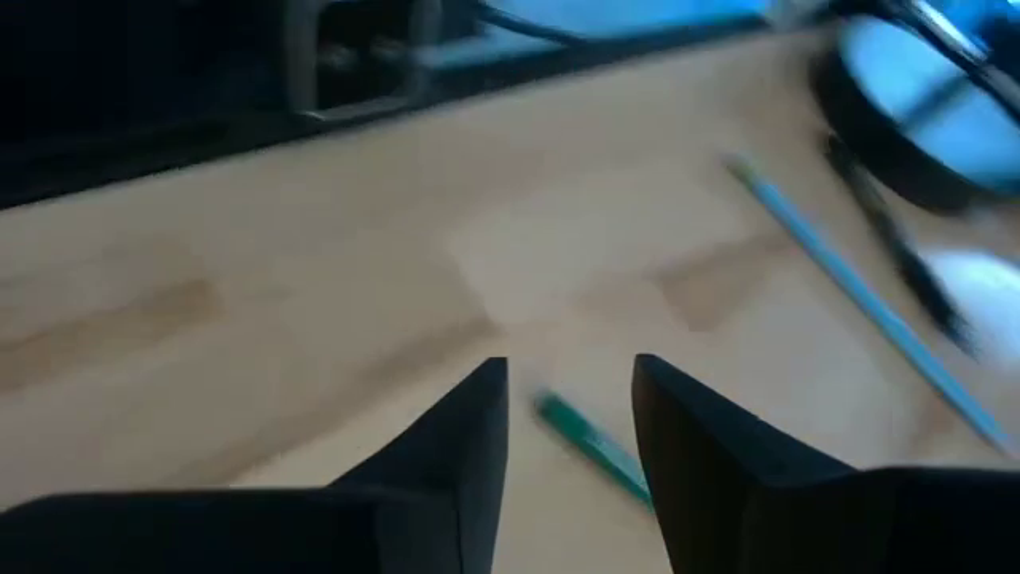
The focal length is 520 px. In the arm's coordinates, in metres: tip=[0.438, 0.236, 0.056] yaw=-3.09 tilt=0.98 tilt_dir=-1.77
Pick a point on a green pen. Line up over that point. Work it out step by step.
Green pen: pixel (588, 442)
Going straight down, the gripper lands at: (490, 446)
Gap right in the picture ≈ 0.030 m
Gap up in the picture ≈ 0.003 m
Picture right, in the arm's axes = (cos(yaw), sin(yaw)) = (cos(-3.09), sin(-3.09)) = (-0.999, -0.052)
Picture up, in the arm's axes = (-sin(yaw), cos(yaw)) = (0.052, -0.999)
Move = gap right × picture right + gap up × picture up = 0.030 × (-0.999, -0.052) + 0.003 × (0.052, -0.999) = (-0.030, -0.005) m
Target = tip + move = (0.438, 0.236) + (-0.030, -0.005) = (0.408, 0.231) m
Length of the move = √((-0.030)² + (-0.005)²) = 0.030 m
Lined up to begin with (within 0.02 m)? 0.030 ≥ 0.02, so no
